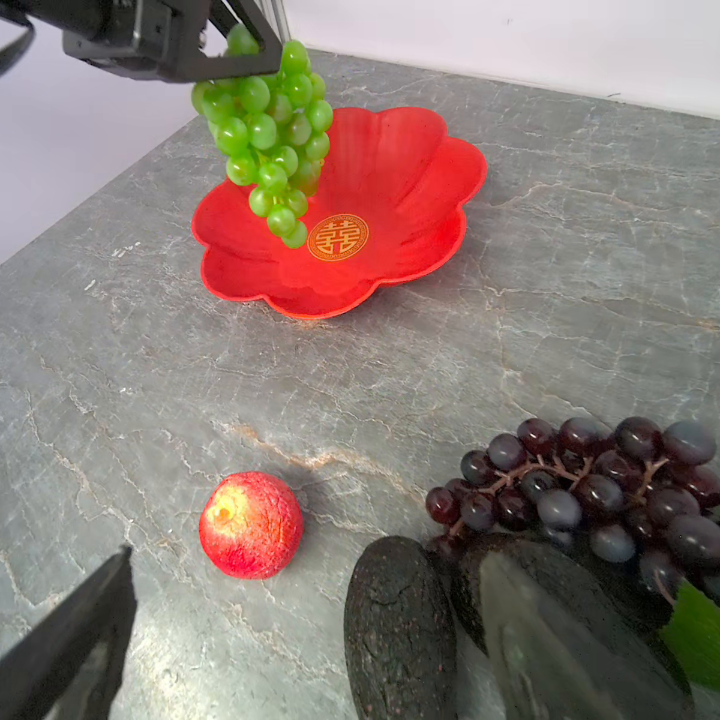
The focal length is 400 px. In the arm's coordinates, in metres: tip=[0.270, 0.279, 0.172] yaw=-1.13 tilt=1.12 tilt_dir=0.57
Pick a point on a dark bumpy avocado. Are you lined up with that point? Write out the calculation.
Dark bumpy avocado: pixel (398, 616)
Where the gripper would land if lowered vertically: (364, 618)
Error right in the image ≈ 0.016 m
Error up in the image ≈ 0.000 m
Image right, in the arm's axes = (cos(yaw), sin(yaw)) = (cos(-1.13), sin(-1.13)) = (0.427, -0.904)
Image up, in the arm's axes = (-sin(yaw), cos(yaw)) = (0.904, 0.427)
Move = error right * image right + error up * image up = 0.016 * (0.427, -0.904) + 0.000 * (0.904, 0.427) = (0.007, -0.014) m
Target = tip + move = (0.270, 0.279) + (0.007, -0.014) = (0.277, 0.265) m
Length of the move = sqrt(0.007^2 + (-0.014)^2) = 0.016 m
Lined up (within 0.02 m)? 0.016 < 0.02, so yes
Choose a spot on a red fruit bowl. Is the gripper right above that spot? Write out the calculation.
Red fruit bowl: pixel (386, 221)
Where the gripper would land if lowered vertically: (364, 618)
Error right in the image ≈ 0.046 m
Error up in the image ≈ 0.301 m
Image right, in the arm's axes = (cos(yaw), sin(yaw)) = (cos(-1.13), sin(-1.13)) = (0.427, -0.904)
Image up, in the arm's axes = (-sin(yaw), cos(yaw)) = (0.904, 0.427)
Move = error right * image right + error up * image up = 0.046 * (0.427, -0.904) + 0.301 * (0.904, 0.427) = (0.292, 0.087) m
Target = tip + move = (0.270, 0.279) + (0.292, 0.087) = (0.562, 0.366) m
Length of the move = sqrt(0.292^2 + 0.087^2) = 0.305 m
Lined up (within 0.02 m)? 0.305 >= 0.02, so no
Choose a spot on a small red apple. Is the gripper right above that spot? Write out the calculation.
Small red apple: pixel (249, 518)
Where the gripper would land if lowered vertically: (364, 618)
Error right in the image ≈ -0.057 m
Error up in the image ≈ 0.045 m
Image right, in the arm's axes = (cos(yaw), sin(yaw)) = (cos(-1.13), sin(-1.13)) = (0.427, -0.904)
Image up, in the arm's axes = (-sin(yaw), cos(yaw)) = (0.904, 0.427)
Move = error right * image right + error up * image up = -0.057 * (0.427, -0.904) + 0.045 * (0.904, 0.427) = (0.016, 0.071) m
Target = tip + move = (0.270, 0.279) + (0.016, 0.071) = (0.286, 0.350) m
Length of the move = sqrt(0.016^2 + 0.071^2) = 0.073 m
Lined up (within 0.02 m)? 0.073 >= 0.02, so no
